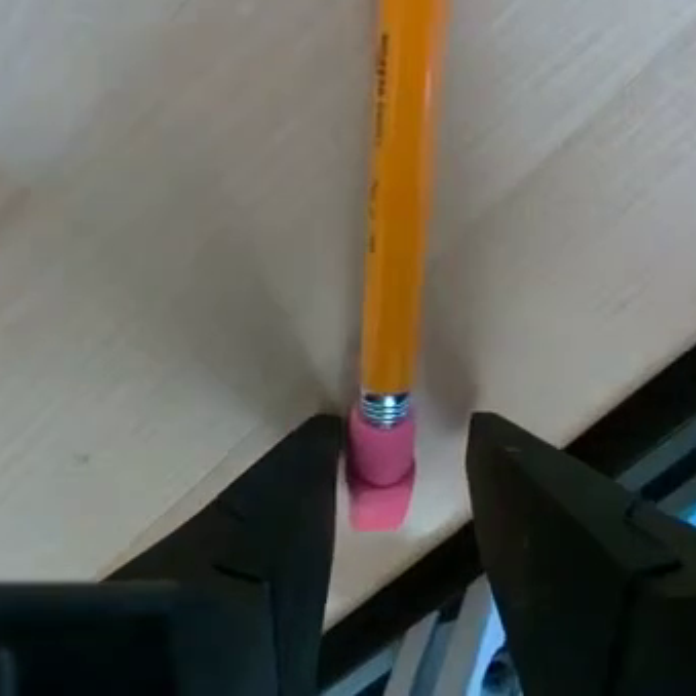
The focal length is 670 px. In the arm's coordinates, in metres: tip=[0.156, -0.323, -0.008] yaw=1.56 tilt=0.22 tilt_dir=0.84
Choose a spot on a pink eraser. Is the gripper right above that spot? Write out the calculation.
Pink eraser: at (382, 467)
Spot straight below the gripper: (393, 449)
Error right in the picture ≈ -0.003 m
Error up in the picture ≈ 0.001 m
Picture right, in the arm's axes = (cos(yaw), sin(yaw)) = (cos(1.56), sin(1.56)) = (0.011, 1.000)
Picture up, in the arm's axes = (-sin(yaw), cos(yaw)) = (-1.000, 0.011)
Move = error right × picture right + error up × picture up = -0.003 × (0.011, 1.000) + 0.001 × (-1.000, 0.011) = (-0.001, -0.003) m
Goal = tip + move = (0.156, -0.323) + (-0.001, -0.003) = (0.155, -0.326) m
Distance to move = √((-0.001)² + (-0.003)²) = 0.003 m
Lined up (within 0.02 m)? 0.003 < 0.02, so yes
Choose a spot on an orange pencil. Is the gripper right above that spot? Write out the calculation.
Orange pencil: at (411, 37)
Spot straight below the gripper: (393, 449)
Error right in the picture ≈ -0.001 m
Error up in the picture ≈ 0.062 m
Picture right, in the arm's axes = (cos(yaw), sin(yaw)) = (cos(1.56), sin(1.56)) = (0.011, 1.000)
Picture up, in the arm's axes = (-sin(yaw), cos(yaw)) = (-1.000, 0.011)
Move = error right × picture right + error up × picture up = -0.001 × (0.011, 1.000) + 0.062 × (-1.000, 0.011) = (-0.062, 0.000) m
Goal = tip + move = (0.156, -0.323) + (-0.062, 0.000) = (0.094, -0.323) m
Distance to move = √((-0.062)² + 0.000²) = 0.062 m
Lined up (within 0.02 m)? 0.062 ≥ 0.02, so no
